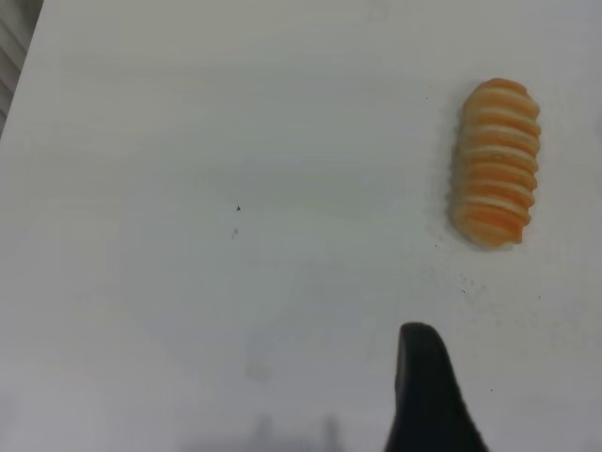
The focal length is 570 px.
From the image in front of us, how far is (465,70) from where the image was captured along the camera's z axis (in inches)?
21.04

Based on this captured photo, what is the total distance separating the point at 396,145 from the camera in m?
0.505

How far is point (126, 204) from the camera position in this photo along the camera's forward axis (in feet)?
1.574

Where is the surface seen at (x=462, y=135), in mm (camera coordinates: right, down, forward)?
(132, -83, 493)

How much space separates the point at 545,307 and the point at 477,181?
0.112 meters

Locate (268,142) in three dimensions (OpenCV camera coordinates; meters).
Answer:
(-0.034, -0.079, 0.503)

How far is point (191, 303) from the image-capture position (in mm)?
451

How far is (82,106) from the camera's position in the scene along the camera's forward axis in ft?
1.682

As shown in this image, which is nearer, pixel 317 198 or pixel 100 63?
pixel 317 198

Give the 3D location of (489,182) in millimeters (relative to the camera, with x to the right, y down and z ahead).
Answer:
(141, -39, 449)

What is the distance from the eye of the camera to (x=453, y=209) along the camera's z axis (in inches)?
18.38

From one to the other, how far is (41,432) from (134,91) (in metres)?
0.291

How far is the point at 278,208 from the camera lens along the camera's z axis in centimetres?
48.1

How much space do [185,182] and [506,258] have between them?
0.272m

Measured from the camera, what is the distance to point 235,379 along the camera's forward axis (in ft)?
1.414

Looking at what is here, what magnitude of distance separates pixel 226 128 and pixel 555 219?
0.951 feet

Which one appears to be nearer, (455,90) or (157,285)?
(157,285)

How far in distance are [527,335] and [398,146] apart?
18.8cm

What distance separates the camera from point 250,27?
547mm

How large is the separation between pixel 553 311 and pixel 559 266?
3.8 centimetres

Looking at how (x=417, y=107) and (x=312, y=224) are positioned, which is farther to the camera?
(x=417, y=107)
